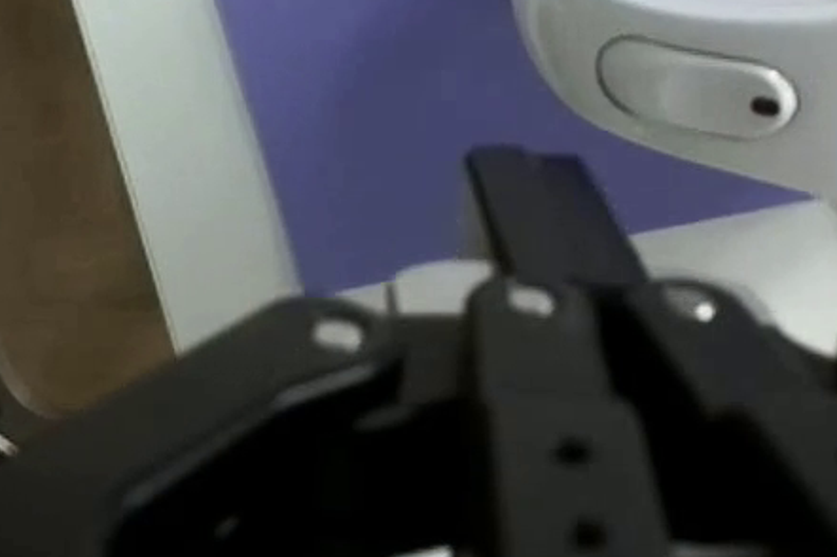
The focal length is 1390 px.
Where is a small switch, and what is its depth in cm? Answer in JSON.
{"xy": [724, 97], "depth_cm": 27.0}
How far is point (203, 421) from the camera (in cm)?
10.7
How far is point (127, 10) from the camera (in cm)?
45.5
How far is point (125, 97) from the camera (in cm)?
46.9
